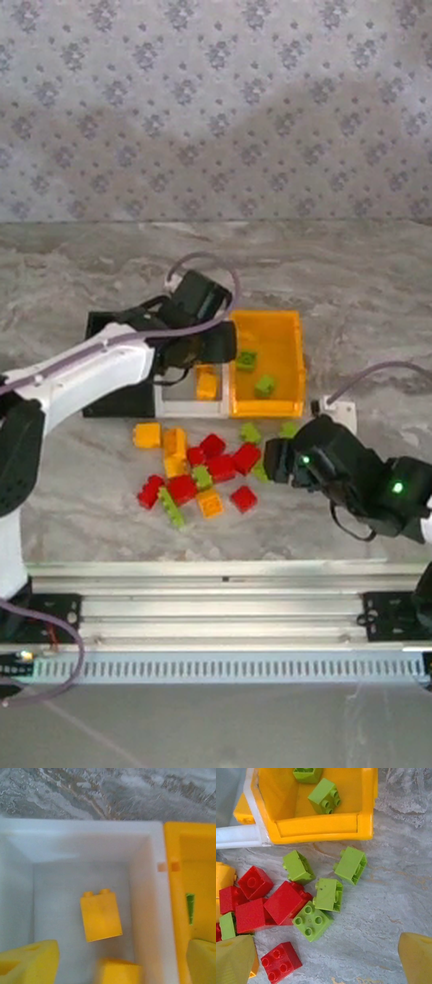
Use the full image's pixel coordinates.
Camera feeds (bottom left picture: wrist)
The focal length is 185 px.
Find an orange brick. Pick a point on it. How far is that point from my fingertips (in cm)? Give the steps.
Where the fingertips would meet: pixel (122, 950), depth ≈ 9.3 cm
Orange brick: pixel (101, 915), depth ≈ 16.0 cm
Ahead = object depth - fingertip depth = 16.0 - 9.3 = 6.7 cm
Right of the fingertips ≈ -1.7 cm
Down from the fingertips ≈ -0.5 cm
Straight-line distance = √(ahead² + right² + down²) = √(6.7² + (-1.7)² + (-0.5)²) = 6.9 cm
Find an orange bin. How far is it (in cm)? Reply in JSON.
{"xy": [212, 848], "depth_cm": 17.1}
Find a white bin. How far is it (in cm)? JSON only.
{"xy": [71, 826], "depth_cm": 12.4}
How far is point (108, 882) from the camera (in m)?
0.199
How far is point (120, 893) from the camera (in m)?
0.199
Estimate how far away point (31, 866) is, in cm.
18.0
